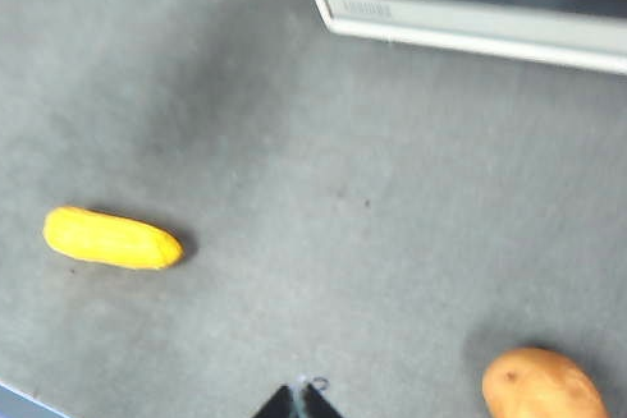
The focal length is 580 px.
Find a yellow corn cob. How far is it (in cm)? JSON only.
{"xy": [82, 234], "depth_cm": 48.4}
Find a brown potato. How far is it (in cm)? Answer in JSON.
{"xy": [547, 407], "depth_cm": 33.1}
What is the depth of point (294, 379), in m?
0.438
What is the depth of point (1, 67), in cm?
63.4
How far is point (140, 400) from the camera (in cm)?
47.5
